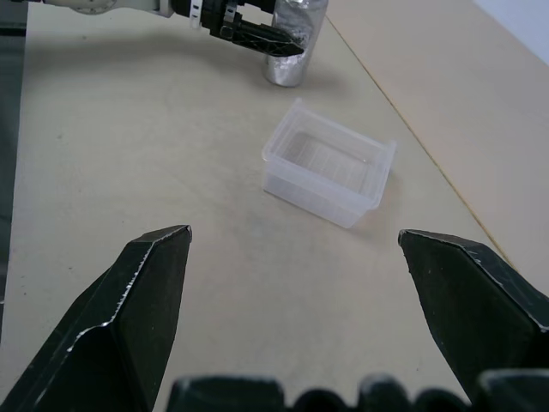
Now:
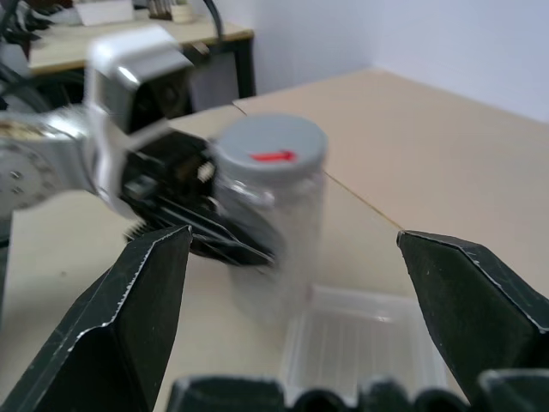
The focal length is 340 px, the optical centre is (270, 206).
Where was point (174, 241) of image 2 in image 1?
on the gripper
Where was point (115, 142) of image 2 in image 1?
out of view
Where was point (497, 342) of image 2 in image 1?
on the gripper
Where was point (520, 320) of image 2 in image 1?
on the gripper
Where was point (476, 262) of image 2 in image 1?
on the gripper
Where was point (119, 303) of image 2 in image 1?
on the gripper
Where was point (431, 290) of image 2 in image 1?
on the gripper
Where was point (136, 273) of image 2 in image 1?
on the gripper
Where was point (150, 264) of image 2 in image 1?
on the gripper
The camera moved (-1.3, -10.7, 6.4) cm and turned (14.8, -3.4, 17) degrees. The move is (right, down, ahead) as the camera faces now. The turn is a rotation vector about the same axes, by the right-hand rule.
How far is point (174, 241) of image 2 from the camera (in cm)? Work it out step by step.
Same point in image 1: it moves with the camera, so can't triangulate
Depth by eye ≈ 8.8 cm
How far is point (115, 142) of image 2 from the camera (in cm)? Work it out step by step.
Same point in image 1: out of view, so can't triangulate
Depth by eye ≈ 17.8 cm
